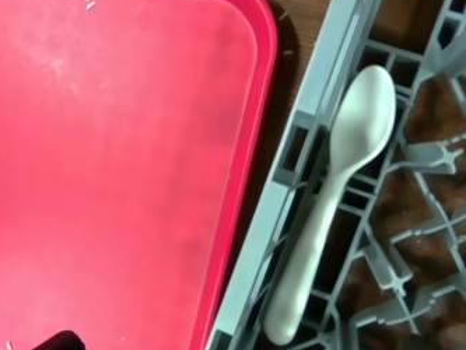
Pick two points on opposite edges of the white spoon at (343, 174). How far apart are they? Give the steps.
Actual size ≈ 15.7 cm
Endpoints: (276, 343), (385, 70)
Size in pixels = √((385 - 276)² + (343 - 70)²) = 294 px
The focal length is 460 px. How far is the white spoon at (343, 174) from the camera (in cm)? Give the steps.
Distance = focal length · actual size / size in pixels = 460 · 15.7 / 294 = 24.6 cm
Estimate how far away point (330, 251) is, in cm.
26.8
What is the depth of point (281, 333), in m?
0.253
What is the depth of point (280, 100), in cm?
27.6
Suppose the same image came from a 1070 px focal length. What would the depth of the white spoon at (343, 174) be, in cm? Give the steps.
Distance = focal length · actual size / size in pixels = 1070 · 15.7 / 294 = 57.1 cm
